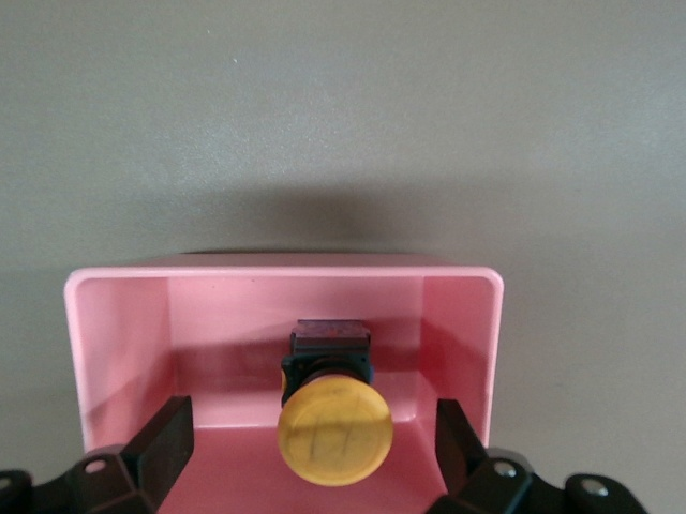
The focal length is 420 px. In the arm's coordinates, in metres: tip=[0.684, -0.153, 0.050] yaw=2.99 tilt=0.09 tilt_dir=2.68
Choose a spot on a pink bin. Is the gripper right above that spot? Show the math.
Pink bin: at (196, 326)
Spot straight below the gripper: (318, 409)
Offset right in the picture: about -0.059 m
Offset up in the picture: about 0.020 m
Picture right, in the arm's axes = (cos(yaw), sin(yaw)) = (cos(2.99), sin(2.99)) = (-0.989, 0.151)
Picture up, in the arm's axes = (-sin(yaw), cos(yaw)) = (-0.151, -0.989)
Move = offset right * picture right + offset up * picture up = -0.059 * (-0.989, 0.151) + 0.020 * (-0.151, -0.989) = (0.055, -0.029) m
New position = tip + move = (0.684, -0.153) + (0.055, -0.029) = (0.739, -0.182) m
Distance to move = sqrt(0.055^2 + (-0.029)^2) = 0.062 m
Lined up (within 0.02 m)? 0.062 >= 0.02, so no
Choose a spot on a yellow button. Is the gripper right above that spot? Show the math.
Yellow button: at (334, 423)
Spot straight below the gripper: (318, 409)
Offset right in the picture: about 0.005 m
Offset up in the picture: about 0.009 m (measured in the arm's xy plane; from this camera angle, the point appears below the landing spot)
Picture right, in the arm's axes = (cos(yaw), sin(yaw)) = (cos(2.99), sin(2.99)) = (-0.989, 0.151)
Picture up, in the arm's axes = (-sin(yaw), cos(yaw)) = (-0.151, -0.989)
Move = offset right * picture right + offset up * picture up = 0.005 * (-0.989, 0.151) + 0.009 * (-0.151, -0.989) = (-0.006, -0.008) m
New position = tip + move = (0.684, -0.153) + (-0.006, -0.008) = (0.678, -0.161) m
Distance to move = sqrt((-0.006)^2 + (-0.008)^2) = 0.010 m
Lined up (within 0.02 m)? 0.010 < 0.02, so yes
